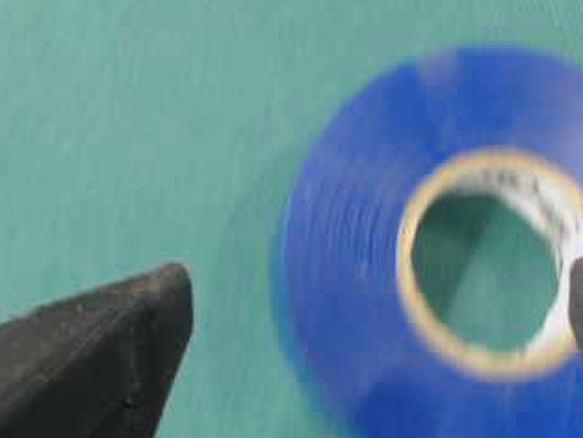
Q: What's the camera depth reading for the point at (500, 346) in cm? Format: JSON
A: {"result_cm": 21.5}
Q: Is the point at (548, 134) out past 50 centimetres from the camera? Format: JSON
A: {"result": false}
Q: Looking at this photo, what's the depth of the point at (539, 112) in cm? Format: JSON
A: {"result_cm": 20.6}
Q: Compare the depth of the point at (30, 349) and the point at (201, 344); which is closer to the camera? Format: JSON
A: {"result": "point at (30, 349)"}
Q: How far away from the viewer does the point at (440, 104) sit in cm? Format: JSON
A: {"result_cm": 20.4}
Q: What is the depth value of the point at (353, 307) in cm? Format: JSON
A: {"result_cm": 19.5}
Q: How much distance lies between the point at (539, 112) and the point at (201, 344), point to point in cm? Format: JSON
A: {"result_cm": 7.1}
